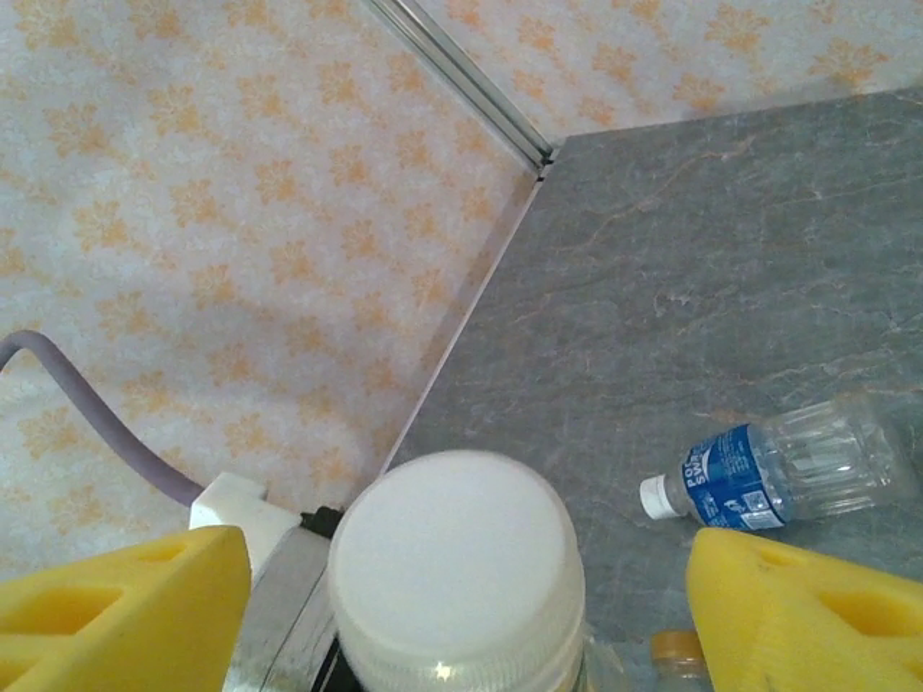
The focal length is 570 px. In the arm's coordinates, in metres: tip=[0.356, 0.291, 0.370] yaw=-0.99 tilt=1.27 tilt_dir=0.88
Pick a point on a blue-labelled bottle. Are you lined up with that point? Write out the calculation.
Blue-labelled bottle: pixel (779, 469)
Where the gripper would land, going straight down: below the picture
Error right in the picture ~ -0.012 m
Error up in the picture ~ 0.129 m
Picture right, in the arm's axes = (cos(yaw), sin(yaw)) = (cos(-0.99), sin(-0.99)) = (0.549, -0.836)
Picture up, in the arm's axes = (-sin(yaw), cos(yaw)) = (0.836, 0.549)
Move = error right * picture right + error up * picture up = -0.012 * (0.549, -0.836) + 0.129 * (0.836, 0.549) = (0.101, 0.081) m
Goal = tip + move = (0.356, 0.291) + (0.101, 0.081) = (0.457, 0.372) m
Distance to move = sqrt(0.101**2 + 0.081**2) = 0.129 m
Lined up (within 0.02 m)? 0.129 >= 0.02, so no
